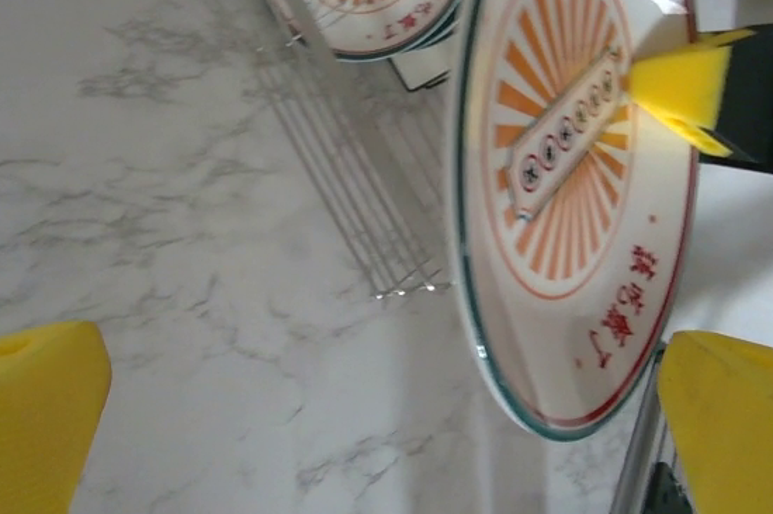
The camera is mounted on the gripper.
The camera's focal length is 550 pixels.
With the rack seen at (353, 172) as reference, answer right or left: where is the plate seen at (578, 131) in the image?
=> right
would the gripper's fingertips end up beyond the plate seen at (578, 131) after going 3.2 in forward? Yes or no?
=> no
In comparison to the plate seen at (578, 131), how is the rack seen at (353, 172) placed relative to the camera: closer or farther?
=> farther
